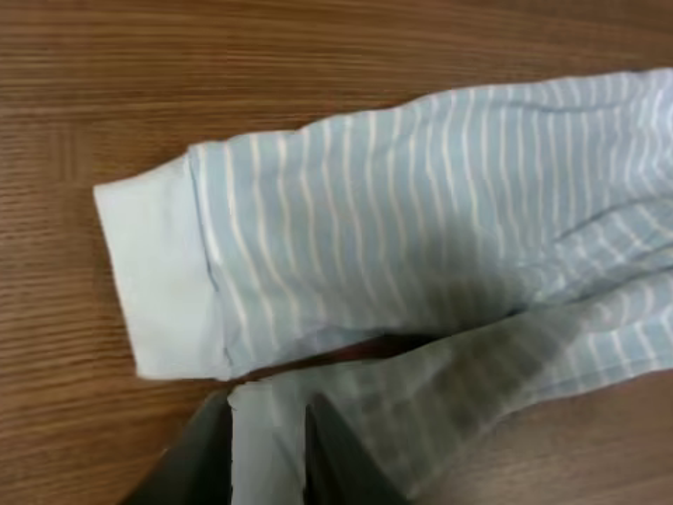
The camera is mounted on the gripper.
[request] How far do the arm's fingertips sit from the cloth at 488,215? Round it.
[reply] ~0.15 meters
